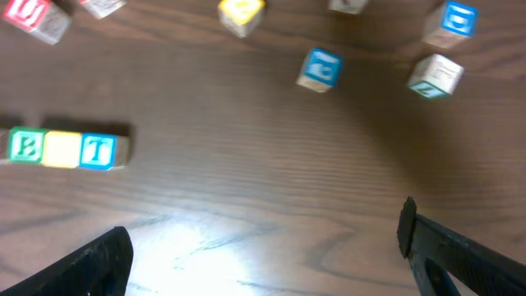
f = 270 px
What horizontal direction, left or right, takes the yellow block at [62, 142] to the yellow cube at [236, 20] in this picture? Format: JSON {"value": "right"}
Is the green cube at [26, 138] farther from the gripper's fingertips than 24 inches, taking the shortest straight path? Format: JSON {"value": false}
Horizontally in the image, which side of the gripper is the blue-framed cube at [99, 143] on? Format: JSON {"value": "left"}
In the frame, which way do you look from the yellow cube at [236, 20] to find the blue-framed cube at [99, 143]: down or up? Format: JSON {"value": "down"}
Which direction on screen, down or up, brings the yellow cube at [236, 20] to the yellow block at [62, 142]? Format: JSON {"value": "down"}
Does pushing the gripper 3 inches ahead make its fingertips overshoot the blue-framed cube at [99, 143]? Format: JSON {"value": false}
